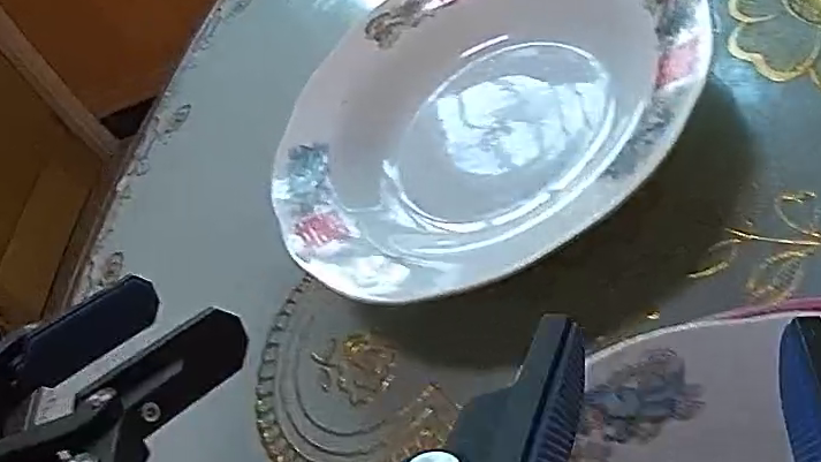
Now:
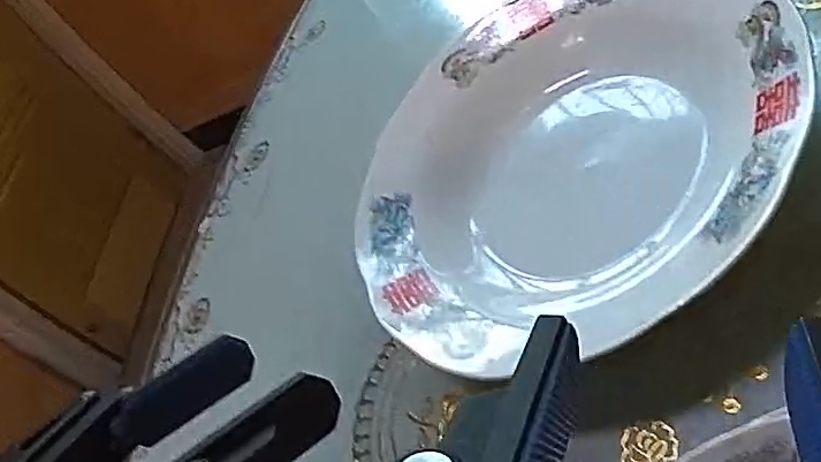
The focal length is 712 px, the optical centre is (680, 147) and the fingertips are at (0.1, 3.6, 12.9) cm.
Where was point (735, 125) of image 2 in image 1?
[637, 83]
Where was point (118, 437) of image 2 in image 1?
[20, 374]
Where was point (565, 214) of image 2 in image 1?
[472, 162]
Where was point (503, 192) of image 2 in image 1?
[415, 143]
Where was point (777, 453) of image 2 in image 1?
[665, 364]
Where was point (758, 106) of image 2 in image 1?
[659, 66]
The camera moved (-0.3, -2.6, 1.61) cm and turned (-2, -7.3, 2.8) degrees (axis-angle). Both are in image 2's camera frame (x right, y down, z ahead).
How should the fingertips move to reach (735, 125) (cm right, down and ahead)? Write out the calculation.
Same point in image 1: (637, 83)
Lens distortion: small
With the camera's turn undone = (637, 83) rotated by (2, 7.3, -2.8) degrees = (724, 58)
Shift in y = 58 - 125 = -67 px
Pixels from centre = 58 - 147 = -89 px
Depth = (focal length × move down - pixels from centre × move ahead) / shift = (712 × (-2.6) - (-89) × 1.61) / (-67) = (-1851.2 - (-143.29)) / (-67) = -1707.91 / (-67) = 25.5 cm
Right of the camera = (x - centre x) × depth / focal length = (735 - 680) × 25.5 / 712 = 2.0 cm
Down from the camera = (y - centre y) × depth / focal length = (125 - 147) × 25.5 / 712 = -0.8 cm
From the fingertips = (right, down, depth) - fingertips = (2.0, -0.8, 25.5) - (0.1, 3.6, 12.9) = (1.9, -4.4, 12.6) cm
Between the fingers? no
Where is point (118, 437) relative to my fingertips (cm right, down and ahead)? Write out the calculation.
Same point in image 1: (20, 374)
Lens distortion: too large to triangulate
Depth by eye ≈ 16.1 cm
Right of the camera ≈ -18.2 cm
Down from the camera ≈ 9.3 cm
From the fingertips = (right, down, depth) - fingertips = (-18.2, 9.3, 16.1) - (0.1, 3.6, 12.9) = (-18.3, 5.7, 3.2) cm
Between the fingers? no
